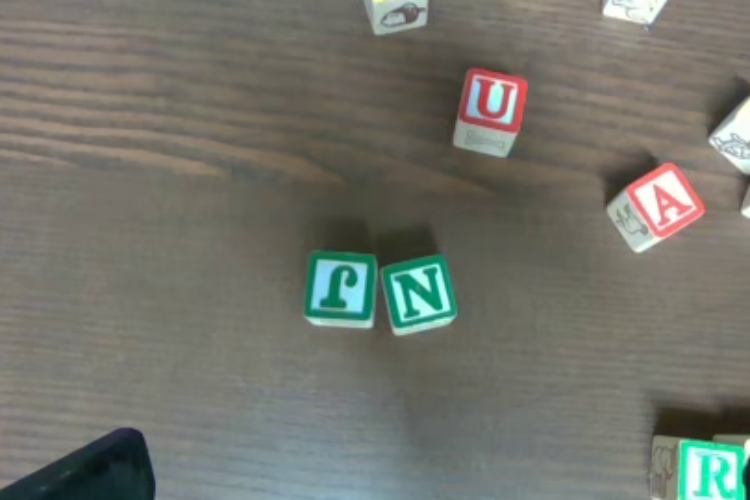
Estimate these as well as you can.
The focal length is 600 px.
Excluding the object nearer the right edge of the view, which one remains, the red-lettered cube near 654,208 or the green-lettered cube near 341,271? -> The green-lettered cube.
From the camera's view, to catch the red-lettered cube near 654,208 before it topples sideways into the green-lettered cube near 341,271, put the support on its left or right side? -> Left.
